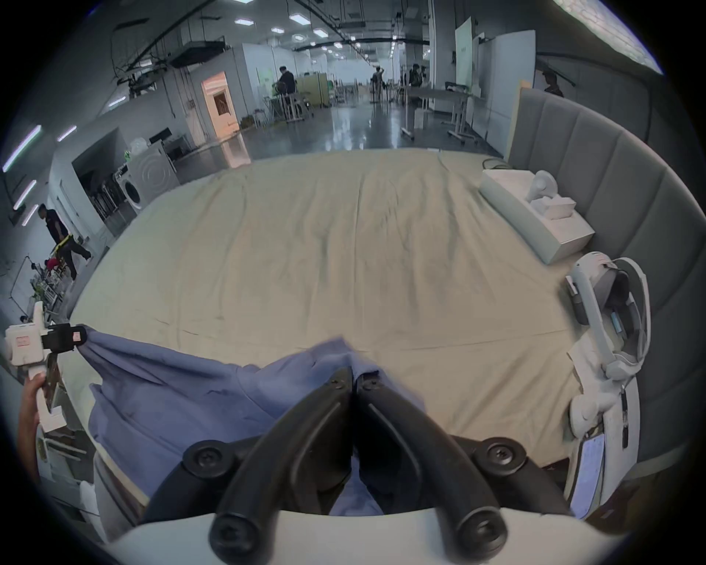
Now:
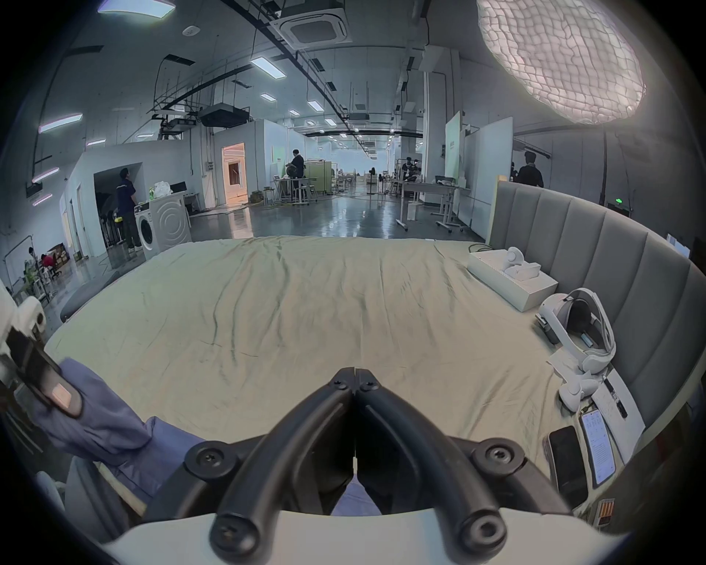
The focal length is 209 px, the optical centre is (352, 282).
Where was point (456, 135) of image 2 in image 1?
[468, 42]
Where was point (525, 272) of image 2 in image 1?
[556, 209]
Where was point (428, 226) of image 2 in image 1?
[438, 135]
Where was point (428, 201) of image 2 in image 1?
[438, 109]
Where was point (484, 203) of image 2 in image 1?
[502, 116]
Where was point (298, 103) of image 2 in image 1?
[280, 20]
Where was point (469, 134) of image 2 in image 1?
[483, 42]
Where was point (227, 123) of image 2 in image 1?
[202, 58]
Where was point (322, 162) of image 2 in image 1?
[316, 75]
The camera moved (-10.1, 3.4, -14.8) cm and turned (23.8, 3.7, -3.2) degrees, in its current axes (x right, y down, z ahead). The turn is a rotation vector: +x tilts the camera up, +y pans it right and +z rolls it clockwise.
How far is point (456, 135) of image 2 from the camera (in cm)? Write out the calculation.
In image 1: (468, 42)
Lens distortion: too large to triangulate
Depth by eye ≈ 291.3 cm
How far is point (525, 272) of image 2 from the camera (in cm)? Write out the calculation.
In image 1: (556, 209)
Lens distortion: too large to triangulate
Depth by eye ≈ 51.4 cm
